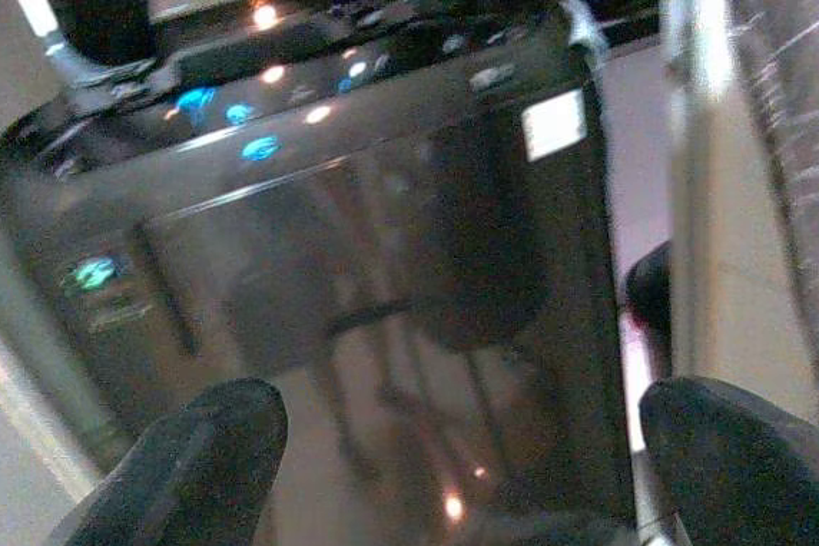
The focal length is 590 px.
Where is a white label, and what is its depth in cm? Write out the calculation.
Position in the image: (551, 122)
Endpoints: (545, 100), (563, 148)
Apparent size = √((563 − 545)² + (148 − 100)²) = 51 px
True size ≈ 5.0 cm
Depth = focal length × true size ÷ apparent size = 590 × 5.0 ÷ 51 = 57.8 cm
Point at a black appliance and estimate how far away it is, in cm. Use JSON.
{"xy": [182, 194], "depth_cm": 47.9}
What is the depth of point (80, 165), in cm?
47.3
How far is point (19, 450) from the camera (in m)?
0.462
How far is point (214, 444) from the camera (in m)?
0.075
